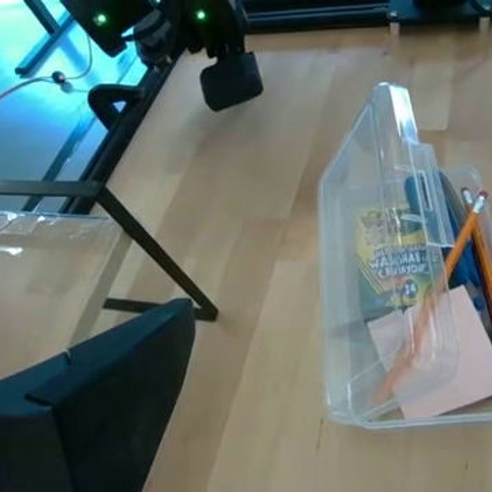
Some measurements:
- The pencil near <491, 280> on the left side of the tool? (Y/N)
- N.
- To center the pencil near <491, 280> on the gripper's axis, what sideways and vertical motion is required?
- Right by 13.3 cm, down by 8.9 cm.
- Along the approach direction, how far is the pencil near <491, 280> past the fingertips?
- 22.8 cm.
